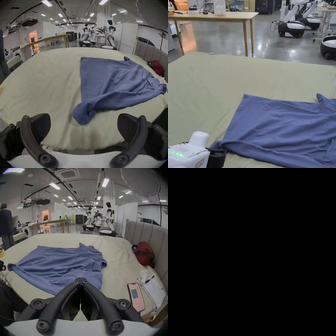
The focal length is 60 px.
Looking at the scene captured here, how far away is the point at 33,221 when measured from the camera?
5302mm

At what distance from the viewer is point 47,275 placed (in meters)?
0.281

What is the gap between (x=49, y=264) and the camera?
35.0 centimetres

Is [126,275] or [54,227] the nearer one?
[126,275]

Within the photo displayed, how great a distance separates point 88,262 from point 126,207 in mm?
3384

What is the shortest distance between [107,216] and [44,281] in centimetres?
255.1

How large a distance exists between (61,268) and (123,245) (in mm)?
730

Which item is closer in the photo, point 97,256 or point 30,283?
point 30,283

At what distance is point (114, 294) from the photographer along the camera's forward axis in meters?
0.210

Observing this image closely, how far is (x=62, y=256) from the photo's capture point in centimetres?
42.9

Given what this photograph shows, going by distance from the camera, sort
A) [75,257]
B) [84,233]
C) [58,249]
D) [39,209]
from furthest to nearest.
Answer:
[39,209]
[84,233]
[58,249]
[75,257]

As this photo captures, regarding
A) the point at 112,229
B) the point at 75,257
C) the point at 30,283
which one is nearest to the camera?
the point at 30,283

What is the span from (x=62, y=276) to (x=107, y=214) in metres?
2.597

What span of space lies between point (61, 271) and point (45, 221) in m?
2.284

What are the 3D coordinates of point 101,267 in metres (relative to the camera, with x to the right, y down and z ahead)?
(0.107, 0.094, 0.357)

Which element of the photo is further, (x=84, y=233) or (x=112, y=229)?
(x=84, y=233)

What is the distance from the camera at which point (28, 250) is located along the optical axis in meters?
0.501

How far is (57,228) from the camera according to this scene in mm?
5339

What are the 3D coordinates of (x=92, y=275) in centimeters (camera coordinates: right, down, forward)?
(4.5, 11.6, 29.0)

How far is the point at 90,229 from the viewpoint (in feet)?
12.117

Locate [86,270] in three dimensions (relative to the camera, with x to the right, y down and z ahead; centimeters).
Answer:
(1.3, 10.1, 33.1)

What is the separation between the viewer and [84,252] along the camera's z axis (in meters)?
0.470

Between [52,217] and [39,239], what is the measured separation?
1521 mm
